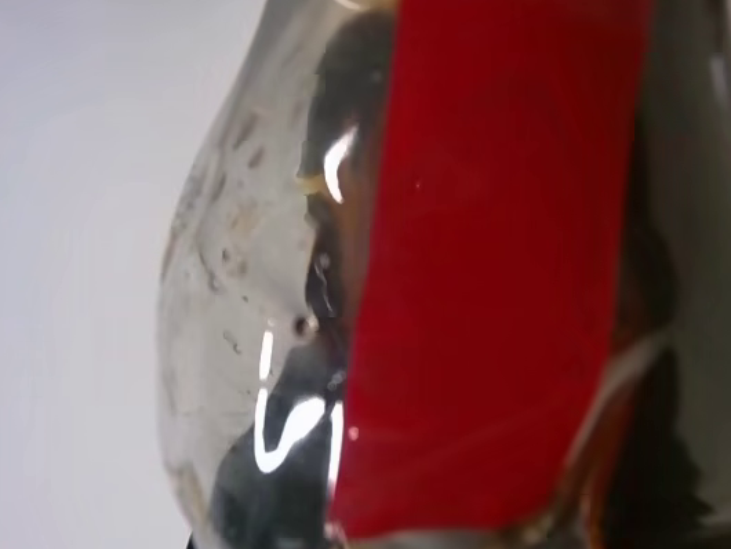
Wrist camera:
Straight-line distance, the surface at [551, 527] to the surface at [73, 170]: fifty-three centimetres.
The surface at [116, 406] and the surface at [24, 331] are ten centimetres apart.
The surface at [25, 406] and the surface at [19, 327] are seven centimetres apart.
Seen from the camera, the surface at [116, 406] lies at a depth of forty-four centimetres.
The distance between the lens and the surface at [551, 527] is seven centimetres.
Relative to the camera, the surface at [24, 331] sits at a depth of forty-six centimetres.
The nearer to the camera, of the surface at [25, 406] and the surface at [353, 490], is the surface at [353, 490].
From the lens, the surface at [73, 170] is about fifty centimetres away.
